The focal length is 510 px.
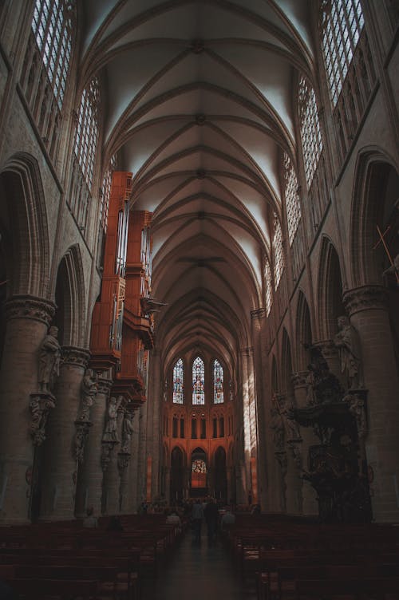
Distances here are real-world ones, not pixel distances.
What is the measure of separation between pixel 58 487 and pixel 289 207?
55.4ft

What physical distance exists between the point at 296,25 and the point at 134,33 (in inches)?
249

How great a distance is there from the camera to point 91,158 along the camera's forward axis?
21328 millimetres

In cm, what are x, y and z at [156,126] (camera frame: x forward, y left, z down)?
(2625, 220, -896)

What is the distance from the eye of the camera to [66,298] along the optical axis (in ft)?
61.2

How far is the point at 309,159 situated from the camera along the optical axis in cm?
2102

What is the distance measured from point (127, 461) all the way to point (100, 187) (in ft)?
46.0

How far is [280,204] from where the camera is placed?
27.1 m

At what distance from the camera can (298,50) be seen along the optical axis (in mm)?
19141

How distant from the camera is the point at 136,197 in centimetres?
2816

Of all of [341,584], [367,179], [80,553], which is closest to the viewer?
[341,584]

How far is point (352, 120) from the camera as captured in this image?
49.3 feet

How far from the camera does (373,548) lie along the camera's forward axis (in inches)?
257

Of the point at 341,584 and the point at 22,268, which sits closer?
the point at 341,584

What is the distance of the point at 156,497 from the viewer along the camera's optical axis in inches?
1623

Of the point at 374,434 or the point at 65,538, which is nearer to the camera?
the point at 65,538

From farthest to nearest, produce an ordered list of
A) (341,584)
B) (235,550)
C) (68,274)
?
(68,274) > (235,550) > (341,584)

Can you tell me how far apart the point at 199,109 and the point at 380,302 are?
54.4 ft

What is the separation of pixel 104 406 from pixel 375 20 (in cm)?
1722

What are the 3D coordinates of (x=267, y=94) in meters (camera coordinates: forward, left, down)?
(23.08, -3.10, -9.32)

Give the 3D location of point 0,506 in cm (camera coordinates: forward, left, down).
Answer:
(1210, 474, 491)

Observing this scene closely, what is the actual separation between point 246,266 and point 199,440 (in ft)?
113
